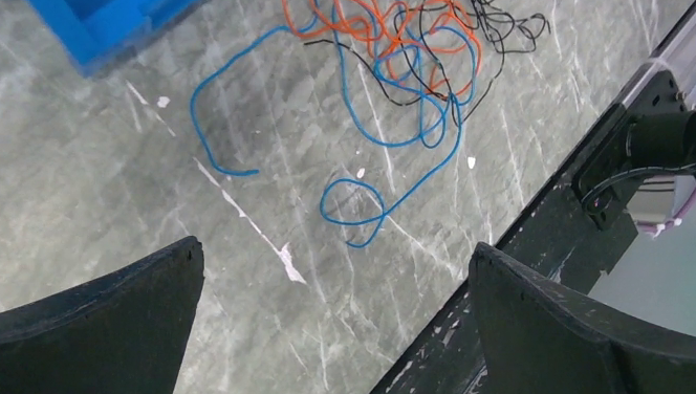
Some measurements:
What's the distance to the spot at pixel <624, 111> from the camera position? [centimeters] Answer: 47.0
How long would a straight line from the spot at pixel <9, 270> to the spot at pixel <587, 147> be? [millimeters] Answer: 479
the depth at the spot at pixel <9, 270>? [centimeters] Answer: 24.6
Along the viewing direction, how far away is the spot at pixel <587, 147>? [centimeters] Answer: 44.8
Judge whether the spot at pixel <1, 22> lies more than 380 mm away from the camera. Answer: No.
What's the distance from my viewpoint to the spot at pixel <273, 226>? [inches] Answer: 12.2
